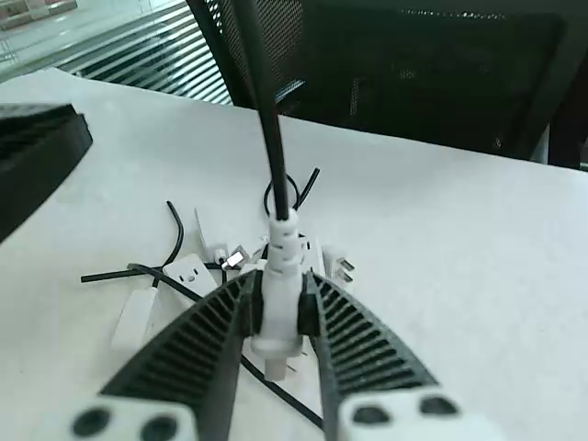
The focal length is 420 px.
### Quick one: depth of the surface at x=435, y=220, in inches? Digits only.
15.3

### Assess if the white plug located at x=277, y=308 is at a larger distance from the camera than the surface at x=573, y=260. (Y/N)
N.

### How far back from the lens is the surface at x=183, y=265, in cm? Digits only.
35.0

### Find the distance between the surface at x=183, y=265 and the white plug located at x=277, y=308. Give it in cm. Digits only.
24.2

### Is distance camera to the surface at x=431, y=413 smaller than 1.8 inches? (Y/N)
N.

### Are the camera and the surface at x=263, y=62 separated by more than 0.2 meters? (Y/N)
N.

